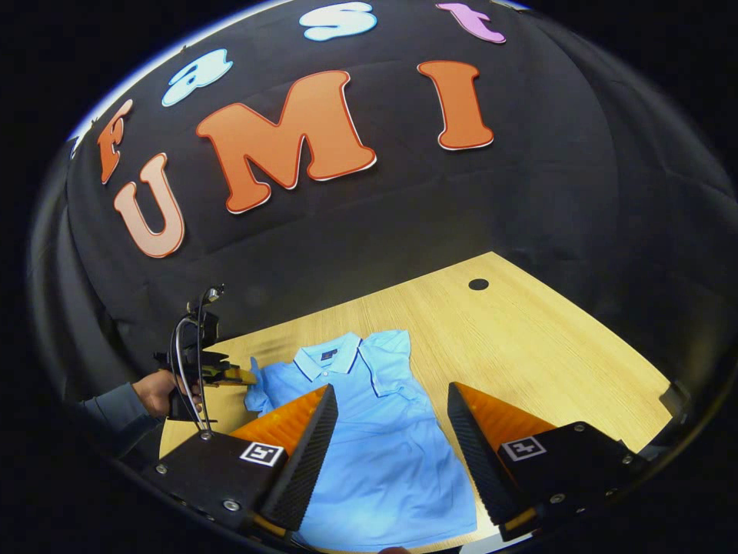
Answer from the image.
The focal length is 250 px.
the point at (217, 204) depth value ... 0.469 m.
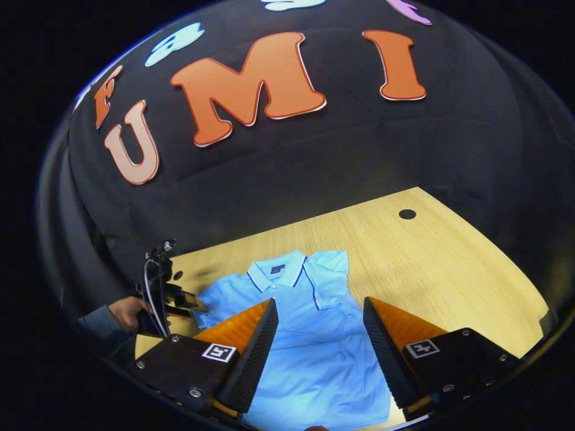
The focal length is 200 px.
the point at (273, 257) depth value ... 0.539 m.
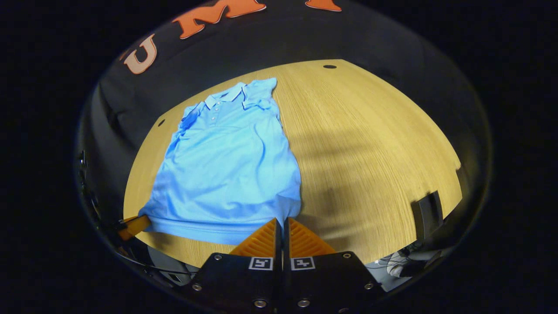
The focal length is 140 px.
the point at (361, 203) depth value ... 0.153 m.
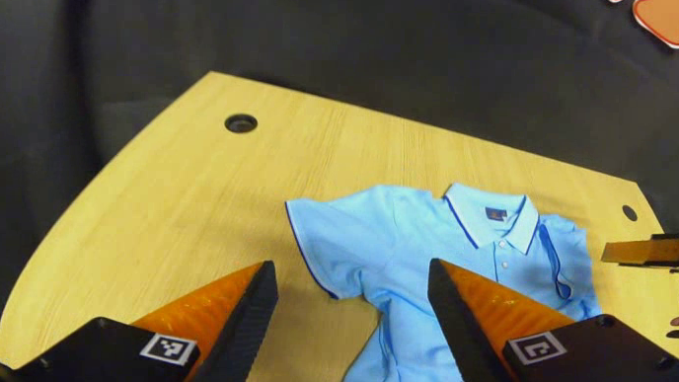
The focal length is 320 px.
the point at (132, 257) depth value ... 0.323 m.
